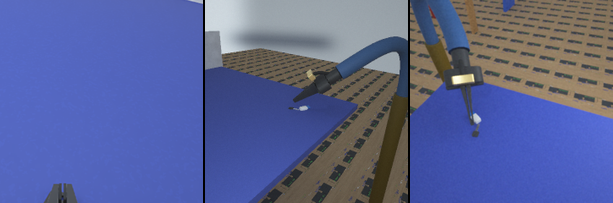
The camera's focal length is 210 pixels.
### Along the viewing direction, how far away is the point at [14, 181]?
156 millimetres

### Along the viewing direction, how far away is the point at [64, 8]?
536 millimetres

### Along the viewing direction, how far away is the point at [110, 59]?
357 millimetres

### Along the viewing direction, how far away is the point at [144, 1]?
715 millimetres

### Along the viewing direction, how far away is the point at [45, 185]?
160 millimetres

